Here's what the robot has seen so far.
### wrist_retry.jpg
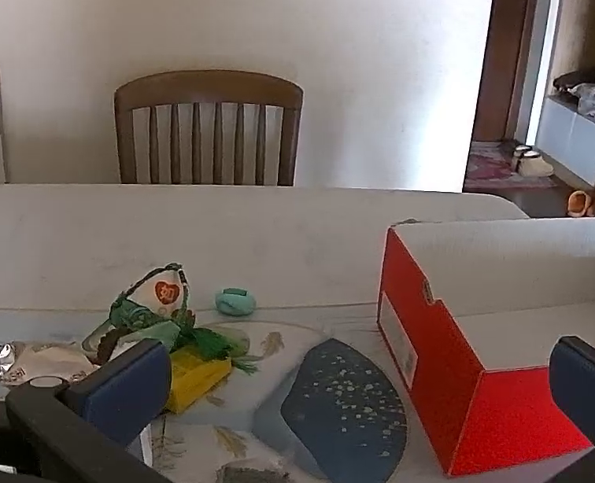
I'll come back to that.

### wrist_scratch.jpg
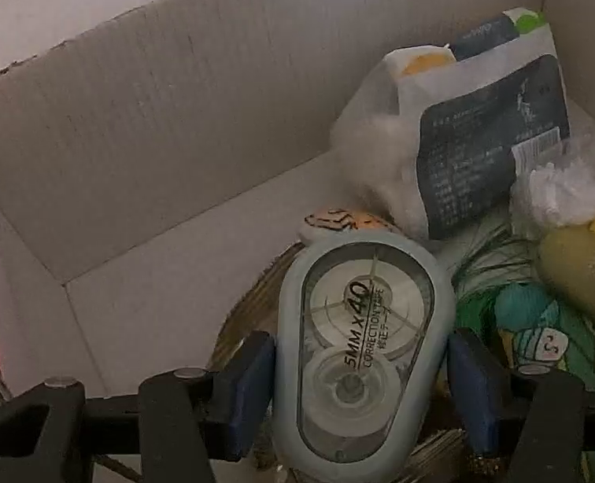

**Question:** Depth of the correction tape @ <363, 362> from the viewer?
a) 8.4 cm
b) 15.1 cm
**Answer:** b)

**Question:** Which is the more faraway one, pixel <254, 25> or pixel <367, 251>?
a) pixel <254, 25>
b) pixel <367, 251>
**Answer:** a)

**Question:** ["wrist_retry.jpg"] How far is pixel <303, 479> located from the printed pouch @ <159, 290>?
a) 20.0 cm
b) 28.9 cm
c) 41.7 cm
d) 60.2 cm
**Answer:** a)

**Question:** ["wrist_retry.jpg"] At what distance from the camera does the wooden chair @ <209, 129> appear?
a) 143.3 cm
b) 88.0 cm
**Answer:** a)

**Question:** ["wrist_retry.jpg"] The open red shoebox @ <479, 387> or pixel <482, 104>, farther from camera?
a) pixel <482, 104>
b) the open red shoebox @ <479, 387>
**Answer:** a)

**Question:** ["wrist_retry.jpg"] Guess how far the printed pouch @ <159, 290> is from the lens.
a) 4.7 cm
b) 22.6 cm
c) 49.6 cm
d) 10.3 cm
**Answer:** c)

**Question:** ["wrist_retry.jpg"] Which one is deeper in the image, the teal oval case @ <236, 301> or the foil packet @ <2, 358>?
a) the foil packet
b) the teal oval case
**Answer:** b)

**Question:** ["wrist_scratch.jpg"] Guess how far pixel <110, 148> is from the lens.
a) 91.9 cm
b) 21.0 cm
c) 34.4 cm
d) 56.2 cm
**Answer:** b)

